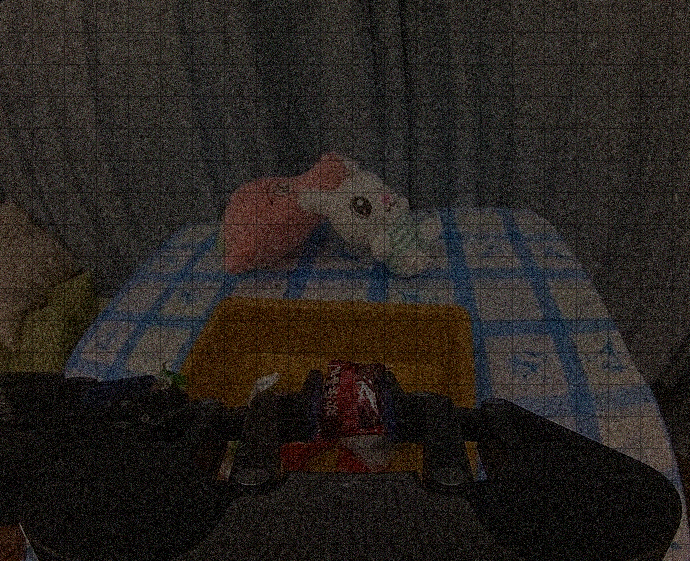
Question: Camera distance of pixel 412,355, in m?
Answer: Close to 0.341 m.

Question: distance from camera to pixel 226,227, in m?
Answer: Approximately 0.486 m.

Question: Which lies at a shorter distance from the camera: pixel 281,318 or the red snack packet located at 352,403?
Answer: Looks like the red snack packet located at 352,403.

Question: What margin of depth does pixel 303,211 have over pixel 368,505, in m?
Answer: Something like 0.422 m.

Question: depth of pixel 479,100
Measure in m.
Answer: Close to 0.525 m.

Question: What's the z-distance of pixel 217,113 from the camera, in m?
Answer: Somewhere near 0.620 m.

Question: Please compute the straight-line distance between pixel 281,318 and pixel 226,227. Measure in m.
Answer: About 0.209 m.

